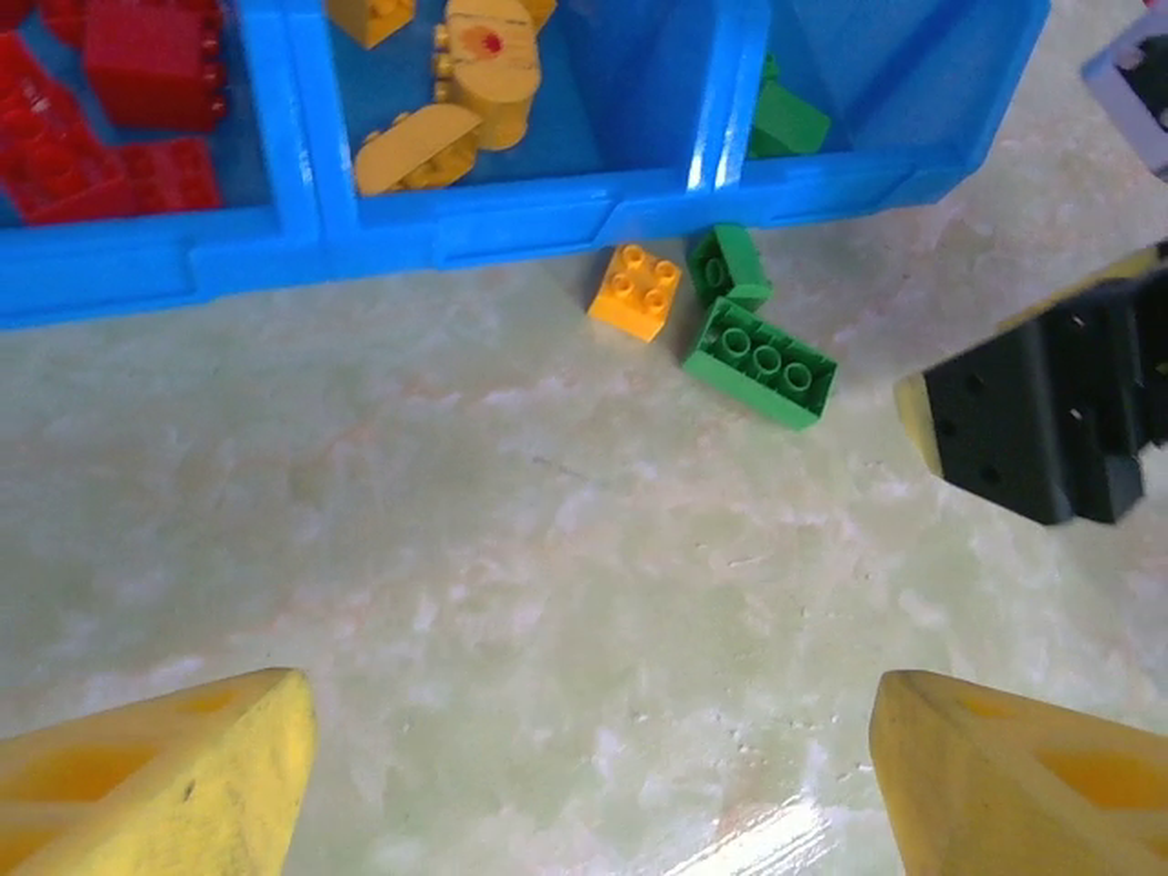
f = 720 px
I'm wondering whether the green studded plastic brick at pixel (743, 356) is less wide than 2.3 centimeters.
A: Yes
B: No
B
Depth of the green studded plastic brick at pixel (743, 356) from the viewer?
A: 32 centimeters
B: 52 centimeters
A
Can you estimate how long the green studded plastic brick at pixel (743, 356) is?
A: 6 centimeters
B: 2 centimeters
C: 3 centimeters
A
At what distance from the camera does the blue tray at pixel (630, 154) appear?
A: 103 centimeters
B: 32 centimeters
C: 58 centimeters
B
